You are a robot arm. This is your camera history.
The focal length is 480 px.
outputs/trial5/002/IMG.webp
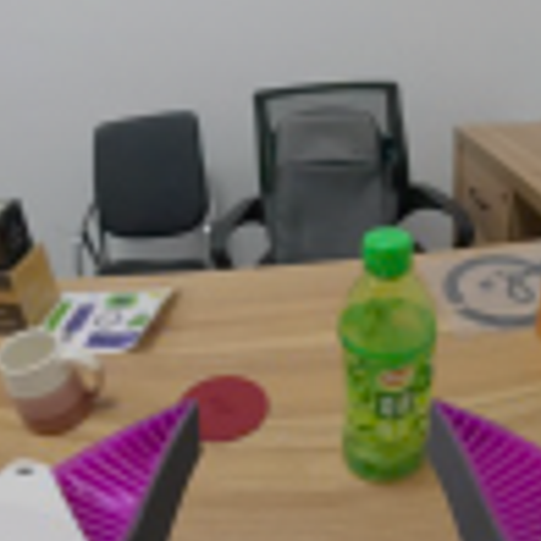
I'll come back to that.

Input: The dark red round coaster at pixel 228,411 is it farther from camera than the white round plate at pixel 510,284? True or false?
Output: false
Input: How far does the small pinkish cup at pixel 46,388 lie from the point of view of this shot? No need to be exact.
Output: 0.41 meters
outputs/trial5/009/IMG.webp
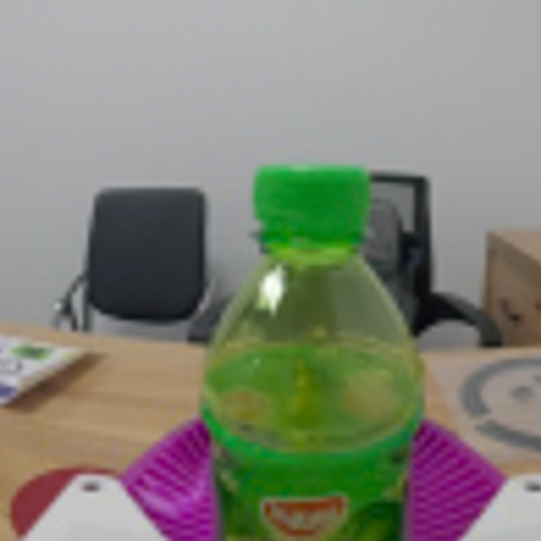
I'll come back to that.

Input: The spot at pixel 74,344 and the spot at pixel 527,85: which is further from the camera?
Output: the spot at pixel 527,85
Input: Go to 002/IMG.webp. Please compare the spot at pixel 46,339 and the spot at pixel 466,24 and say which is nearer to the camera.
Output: the spot at pixel 46,339
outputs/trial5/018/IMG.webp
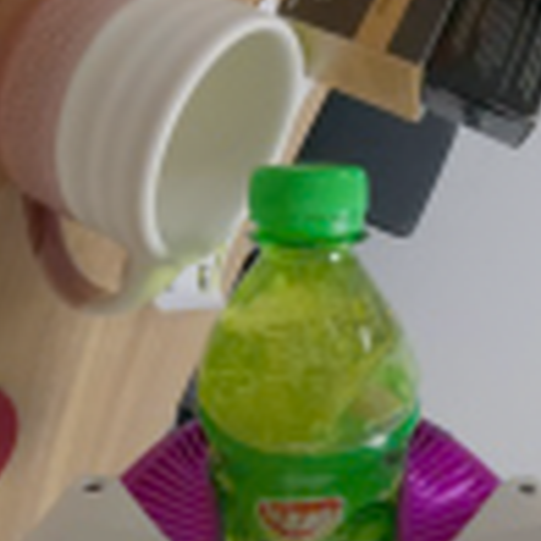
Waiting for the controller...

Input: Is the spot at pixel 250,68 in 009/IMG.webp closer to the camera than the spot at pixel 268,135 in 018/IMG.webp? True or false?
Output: false
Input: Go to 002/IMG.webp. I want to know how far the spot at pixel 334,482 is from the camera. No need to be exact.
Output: 0.36 meters
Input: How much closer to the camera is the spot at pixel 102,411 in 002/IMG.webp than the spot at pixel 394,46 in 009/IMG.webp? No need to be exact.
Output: 0.95 meters
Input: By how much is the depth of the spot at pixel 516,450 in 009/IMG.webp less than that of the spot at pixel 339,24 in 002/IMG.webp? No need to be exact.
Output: 1.20 meters
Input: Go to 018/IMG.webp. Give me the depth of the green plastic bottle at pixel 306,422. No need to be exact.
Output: 0.10 meters
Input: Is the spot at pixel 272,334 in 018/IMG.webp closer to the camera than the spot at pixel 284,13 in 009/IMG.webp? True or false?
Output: true
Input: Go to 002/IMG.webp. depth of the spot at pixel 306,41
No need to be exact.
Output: 1.53 meters
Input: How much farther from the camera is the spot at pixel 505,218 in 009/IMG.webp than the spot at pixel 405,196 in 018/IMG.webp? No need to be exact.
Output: 0.30 meters
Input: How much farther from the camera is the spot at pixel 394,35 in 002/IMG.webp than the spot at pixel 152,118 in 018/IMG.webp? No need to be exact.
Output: 1.41 meters
